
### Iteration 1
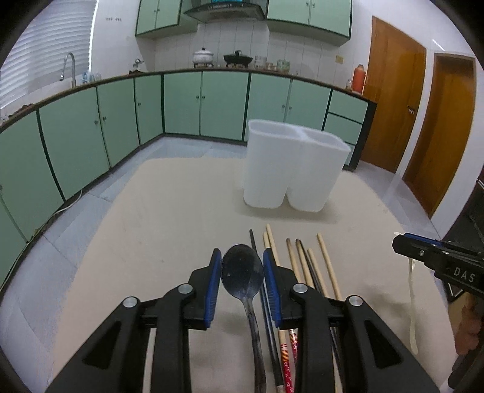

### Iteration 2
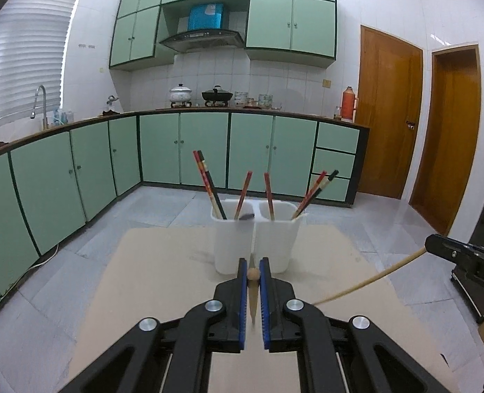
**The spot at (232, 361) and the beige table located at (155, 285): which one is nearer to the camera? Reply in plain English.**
The spot at (232, 361) is closer to the camera.

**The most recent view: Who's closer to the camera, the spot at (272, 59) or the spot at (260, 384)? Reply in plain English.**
The spot at (260, 384).

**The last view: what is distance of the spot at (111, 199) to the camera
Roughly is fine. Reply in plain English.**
I'd say 1.59 metres.

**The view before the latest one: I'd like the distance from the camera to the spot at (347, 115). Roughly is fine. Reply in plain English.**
Close to 1.32 metres.

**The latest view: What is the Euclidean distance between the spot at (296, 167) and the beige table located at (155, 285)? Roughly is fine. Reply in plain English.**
Approximately 1.62 metres.

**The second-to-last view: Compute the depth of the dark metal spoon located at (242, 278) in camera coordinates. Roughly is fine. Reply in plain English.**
Approximately 0.11 metres.

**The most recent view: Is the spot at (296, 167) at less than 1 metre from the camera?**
No.

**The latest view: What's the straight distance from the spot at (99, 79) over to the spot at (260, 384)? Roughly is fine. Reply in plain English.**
About 2.62 metres apart.

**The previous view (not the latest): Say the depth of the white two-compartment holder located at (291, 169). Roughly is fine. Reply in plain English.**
It's about 0.25 metres away.

